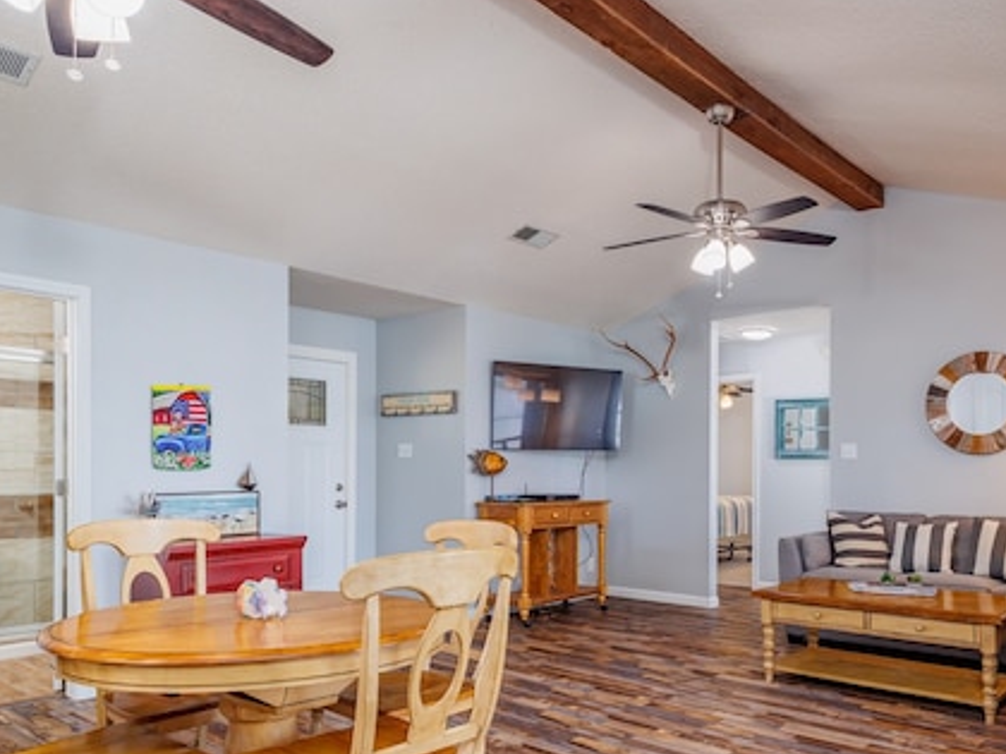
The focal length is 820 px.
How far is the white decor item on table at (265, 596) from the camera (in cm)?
236.3
